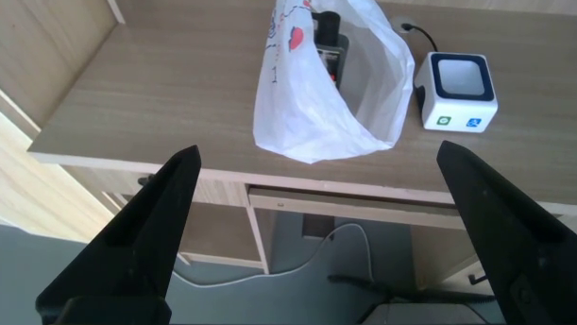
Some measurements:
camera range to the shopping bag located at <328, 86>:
332 millimeters.
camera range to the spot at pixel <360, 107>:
487 millimeters.
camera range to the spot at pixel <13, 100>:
451 millimeters.
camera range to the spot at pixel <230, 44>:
592 millimeters.
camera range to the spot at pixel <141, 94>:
515 millimeters.
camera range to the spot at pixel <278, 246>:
1071 millimeters.
